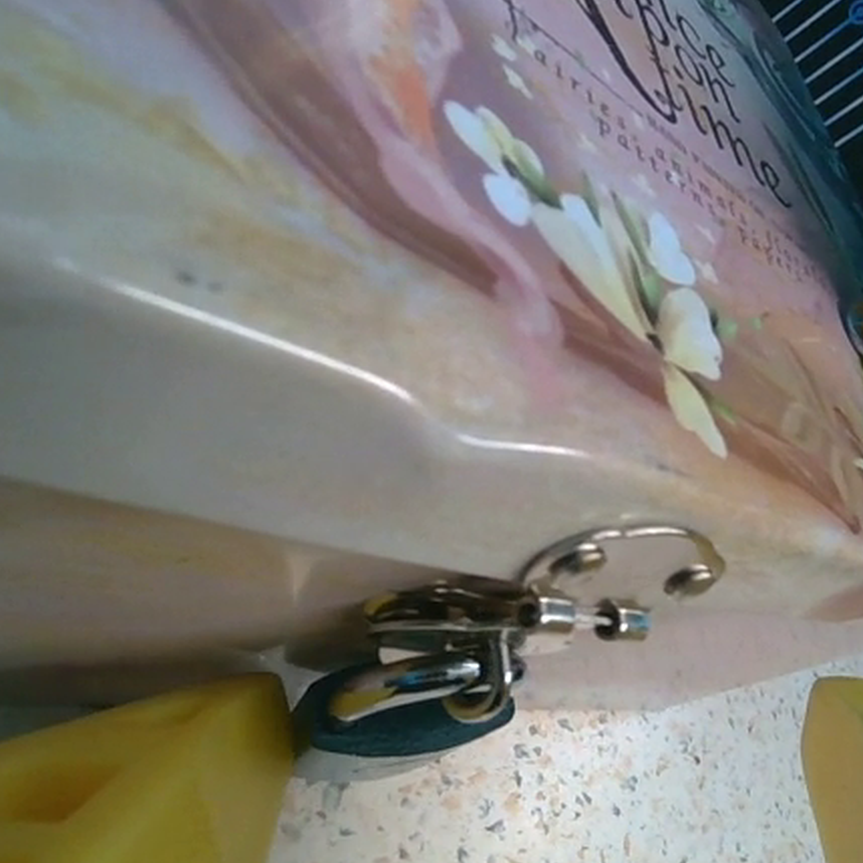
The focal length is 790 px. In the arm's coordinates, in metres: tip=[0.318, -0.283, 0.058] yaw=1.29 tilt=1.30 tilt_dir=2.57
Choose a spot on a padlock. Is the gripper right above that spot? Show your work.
Padlock: at (405, 688)
Where the gripper would land: (336, 789)
Error right in the image ~ -0.018 m, after correcting for the viewing angle (in raw pixels, the point is right of the landing spot)
Error up in the image ~ -0.001 m
Image right, in the arm's axes = (cos(yaw), sin(yaw)) = (cos(1.29), sin(1.29)) = (0.277, 0.961)
Image up, in the arm's axes = (-sin(yaw), cos(yaw)) = (-0.961, 0.277)
Move = error right * image right + error up * image up = -0.018 * (0.277, 0.961) + (-0.001) * (-0.961, 0.277) = (-0.004, -0.018) m
Goal = tip + move = (0.318, -0.283) + (-0.004, -0.018) = (0.314, -0.301) m
Length of the move = sqrt((-0.004)**2 + (-0.018)**2) = 0.018 m
Lined up (within 0.02 m)? 0.018 < 0.02, so yes
